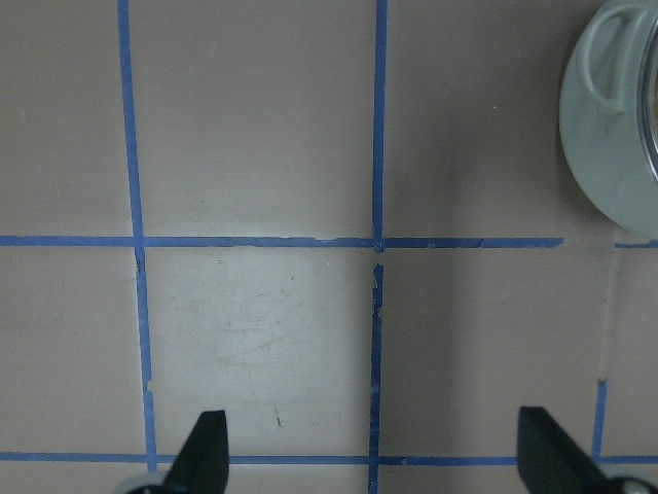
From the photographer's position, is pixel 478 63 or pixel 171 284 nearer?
pixel 478 63

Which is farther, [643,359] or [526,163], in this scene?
[643,359]

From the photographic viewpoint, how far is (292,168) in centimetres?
45.3

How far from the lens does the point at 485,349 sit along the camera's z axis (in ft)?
1.587

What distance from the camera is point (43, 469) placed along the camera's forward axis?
0.507 metres

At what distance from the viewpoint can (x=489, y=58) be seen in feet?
1.424

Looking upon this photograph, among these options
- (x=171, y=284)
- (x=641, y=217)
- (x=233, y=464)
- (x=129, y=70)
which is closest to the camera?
(x=641, y=217)

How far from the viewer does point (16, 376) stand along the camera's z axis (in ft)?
1.606

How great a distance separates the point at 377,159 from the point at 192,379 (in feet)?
0.944

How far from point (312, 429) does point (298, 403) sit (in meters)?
0.032

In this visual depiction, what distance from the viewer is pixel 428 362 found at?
19.14 inches

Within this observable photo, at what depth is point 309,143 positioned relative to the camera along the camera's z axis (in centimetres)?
44.9

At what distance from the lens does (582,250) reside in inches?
18.34

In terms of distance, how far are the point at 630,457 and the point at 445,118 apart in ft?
1.323

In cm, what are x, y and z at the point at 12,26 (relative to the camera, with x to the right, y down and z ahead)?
(-29.0, -19.6, 42.6)

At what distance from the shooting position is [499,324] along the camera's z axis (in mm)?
479

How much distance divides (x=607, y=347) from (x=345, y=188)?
30.7 cm

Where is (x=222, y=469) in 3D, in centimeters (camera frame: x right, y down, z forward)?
(-3.3, 6.4, 13.6)

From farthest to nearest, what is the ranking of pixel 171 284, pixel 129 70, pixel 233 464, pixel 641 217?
1. pixel 233 464
2. pixel 171 284
3. pixel 129 70
4. pixel 641 217

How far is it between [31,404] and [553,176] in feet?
1.873

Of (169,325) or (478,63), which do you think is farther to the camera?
(169,325)

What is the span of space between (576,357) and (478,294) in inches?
4.77

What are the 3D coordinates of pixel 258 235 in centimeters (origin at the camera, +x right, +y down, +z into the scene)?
(-7.6, -1.0, 46.4)
